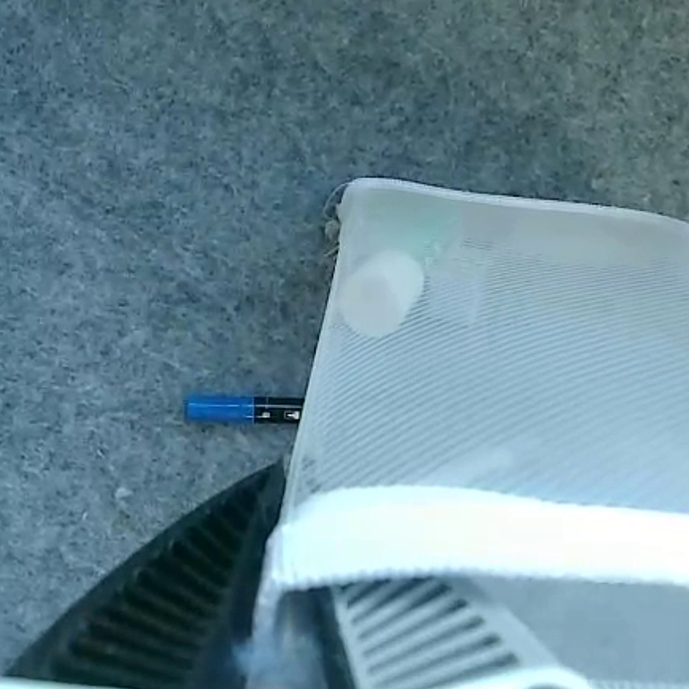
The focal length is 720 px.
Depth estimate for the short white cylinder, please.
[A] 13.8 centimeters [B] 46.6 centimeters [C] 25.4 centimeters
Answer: [C] 25.4 centimeters
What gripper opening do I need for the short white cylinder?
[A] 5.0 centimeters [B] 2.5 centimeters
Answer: [B] 2.5 centimeters
